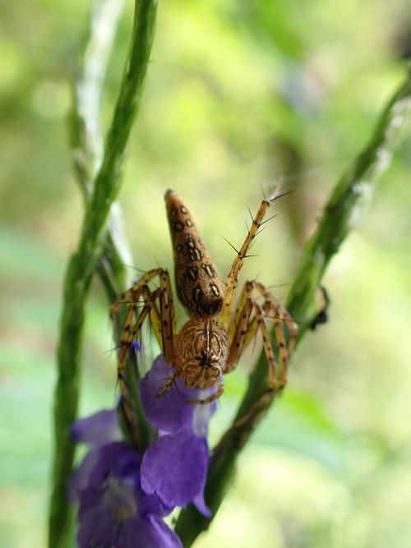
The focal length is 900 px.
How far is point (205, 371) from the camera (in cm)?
5.1
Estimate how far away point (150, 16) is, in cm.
4.3
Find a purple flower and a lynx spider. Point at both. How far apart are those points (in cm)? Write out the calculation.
Purple flower: at (175, 441), depth ≈ 4.9 cm
Lynx spider: at (205, 311), depth ≈ 5.4 cm
Difference in the image plane ≈ 0.7 cm
Depth difference = 5.4 − 4.9 = 0.5 cm
Distance = √(difference in the image plane² + depth difference²) = √(0.7² + 0.5²) = 0.9 cm
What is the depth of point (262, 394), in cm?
5.0
